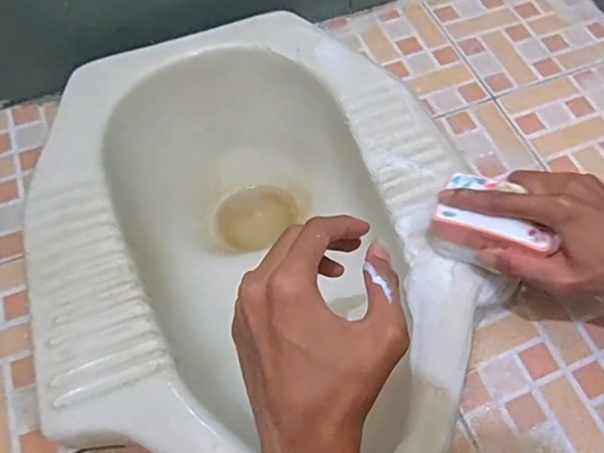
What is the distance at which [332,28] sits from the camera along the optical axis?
0.662m

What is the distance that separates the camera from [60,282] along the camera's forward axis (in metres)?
0.443

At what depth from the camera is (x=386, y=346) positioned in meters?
0.251

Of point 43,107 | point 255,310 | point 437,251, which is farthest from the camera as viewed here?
point 43,107

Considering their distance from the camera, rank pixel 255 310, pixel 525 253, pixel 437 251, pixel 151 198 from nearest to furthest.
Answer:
1. pixel 255 310
2. pixel 525 253
3. pixel 437 251
4. pixel 151 198

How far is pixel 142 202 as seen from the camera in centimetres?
52.8

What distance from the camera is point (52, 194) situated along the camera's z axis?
500 mm

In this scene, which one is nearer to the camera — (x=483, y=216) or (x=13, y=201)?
(x=483, y=216)

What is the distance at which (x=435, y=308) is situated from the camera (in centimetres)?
38.7

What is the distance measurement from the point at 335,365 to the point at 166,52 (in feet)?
1.460

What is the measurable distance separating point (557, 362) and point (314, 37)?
0.414 meters

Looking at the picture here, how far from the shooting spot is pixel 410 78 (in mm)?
606

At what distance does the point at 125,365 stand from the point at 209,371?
6.4 cm

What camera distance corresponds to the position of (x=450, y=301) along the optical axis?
1.274 feet

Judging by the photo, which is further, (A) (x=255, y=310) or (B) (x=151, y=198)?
(B) (x=151, y=198)

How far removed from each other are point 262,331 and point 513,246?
206 mm

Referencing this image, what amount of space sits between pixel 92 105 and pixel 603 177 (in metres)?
0.522

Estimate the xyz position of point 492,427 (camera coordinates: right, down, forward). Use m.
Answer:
(0.154, 0.162, 0.377)

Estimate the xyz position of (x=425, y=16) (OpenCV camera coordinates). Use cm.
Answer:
(16.1, -26.3, 65.7)

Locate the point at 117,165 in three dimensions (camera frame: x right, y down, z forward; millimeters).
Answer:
(-171, -55, 528)

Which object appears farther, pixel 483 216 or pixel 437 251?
pixel 437 251

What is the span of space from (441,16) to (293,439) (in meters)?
0.581

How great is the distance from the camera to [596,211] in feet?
1.094
